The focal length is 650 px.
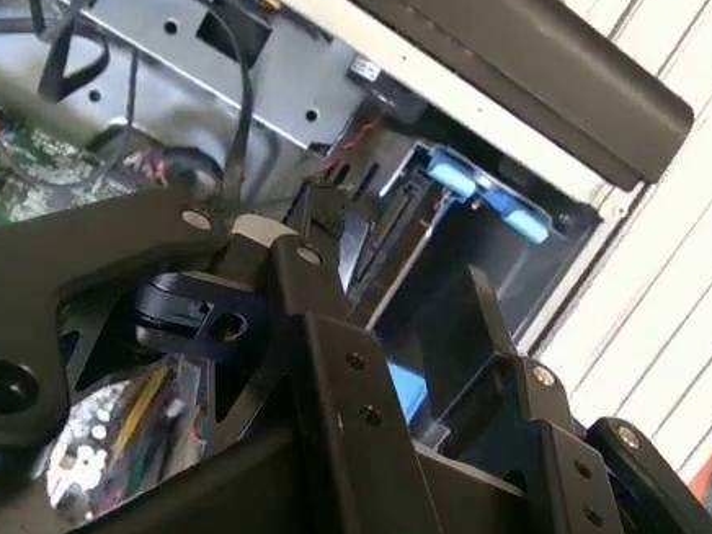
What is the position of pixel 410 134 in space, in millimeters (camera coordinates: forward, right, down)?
(228, 19, -46)

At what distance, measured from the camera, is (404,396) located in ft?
0.78

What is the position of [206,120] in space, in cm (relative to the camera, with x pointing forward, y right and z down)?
(33.9, -7.7, -7.6)

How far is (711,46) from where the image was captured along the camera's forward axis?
380 mm

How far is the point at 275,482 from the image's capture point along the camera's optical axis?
75 mm

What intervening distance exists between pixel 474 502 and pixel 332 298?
1.54 inches

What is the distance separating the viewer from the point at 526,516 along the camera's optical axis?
3.46 inches

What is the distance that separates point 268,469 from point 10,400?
1.13 inches

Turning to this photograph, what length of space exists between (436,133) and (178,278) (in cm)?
14.6

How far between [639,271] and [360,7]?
30.5 centimetres

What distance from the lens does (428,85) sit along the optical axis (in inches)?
7.63

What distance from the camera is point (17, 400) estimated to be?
0.214ft

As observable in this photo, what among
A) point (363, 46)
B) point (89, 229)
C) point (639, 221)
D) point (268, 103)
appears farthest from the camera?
point (639, 221)

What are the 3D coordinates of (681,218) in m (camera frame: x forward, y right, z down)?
(0.409, 0.209, -0.031)

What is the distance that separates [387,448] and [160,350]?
42mm

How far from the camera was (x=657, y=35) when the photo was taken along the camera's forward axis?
0.37 metres

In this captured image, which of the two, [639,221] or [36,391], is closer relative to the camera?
[36,391]

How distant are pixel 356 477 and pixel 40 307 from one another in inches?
1.62

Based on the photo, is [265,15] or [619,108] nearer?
[619,108]

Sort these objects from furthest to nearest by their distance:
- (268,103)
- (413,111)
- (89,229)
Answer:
(268,103) → (413,111) → (89,229)

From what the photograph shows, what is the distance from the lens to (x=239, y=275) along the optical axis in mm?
112

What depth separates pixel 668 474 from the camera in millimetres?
108

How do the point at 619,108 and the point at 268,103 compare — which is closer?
the point at 619,108
